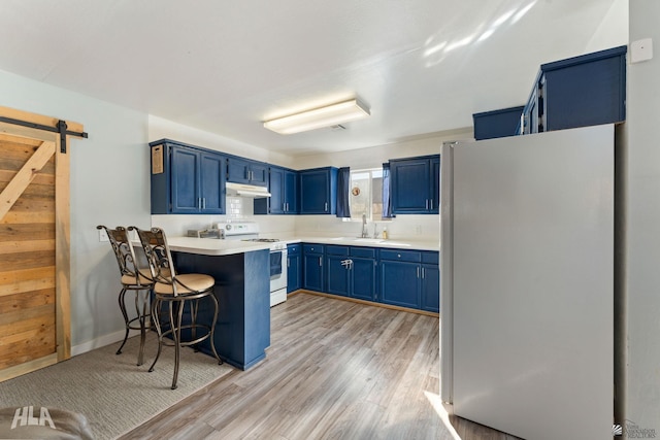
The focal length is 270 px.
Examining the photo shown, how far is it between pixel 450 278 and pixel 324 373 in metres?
1.30

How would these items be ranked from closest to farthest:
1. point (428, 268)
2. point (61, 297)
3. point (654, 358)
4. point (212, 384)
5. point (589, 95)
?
point (654, 358)
point (589, 95)
point (212, 384)
point (61, 297)
point (428, 268)

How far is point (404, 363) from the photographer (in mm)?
2426

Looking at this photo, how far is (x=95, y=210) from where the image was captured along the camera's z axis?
2.70 meters

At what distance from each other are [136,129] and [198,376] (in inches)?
105

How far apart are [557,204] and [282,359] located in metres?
2.36

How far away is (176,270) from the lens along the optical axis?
280cm

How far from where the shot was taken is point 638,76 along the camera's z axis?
130 cm

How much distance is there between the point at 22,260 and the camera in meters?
2.29

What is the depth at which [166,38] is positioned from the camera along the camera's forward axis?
181 centimetres

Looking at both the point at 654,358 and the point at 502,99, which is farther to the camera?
the point at 502,99

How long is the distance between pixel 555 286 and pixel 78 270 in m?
3.80

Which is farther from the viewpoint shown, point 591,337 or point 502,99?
point 502,99

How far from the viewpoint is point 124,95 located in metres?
2.65

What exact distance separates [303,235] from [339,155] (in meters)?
1.71

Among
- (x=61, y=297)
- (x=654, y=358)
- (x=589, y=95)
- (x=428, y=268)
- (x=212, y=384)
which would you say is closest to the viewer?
(x=654, y=358)

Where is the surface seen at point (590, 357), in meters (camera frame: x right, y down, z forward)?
(1.33, 0.70, 1.39)

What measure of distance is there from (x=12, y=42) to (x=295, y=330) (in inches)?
129

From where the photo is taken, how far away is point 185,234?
3.47m

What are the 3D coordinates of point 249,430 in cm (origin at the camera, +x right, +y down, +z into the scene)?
(-49, 128, 165)

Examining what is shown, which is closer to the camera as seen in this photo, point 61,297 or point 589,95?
point 589,95

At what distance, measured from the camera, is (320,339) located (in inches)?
112

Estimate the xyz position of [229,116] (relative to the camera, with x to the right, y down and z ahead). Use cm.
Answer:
(-120, -123, 324)
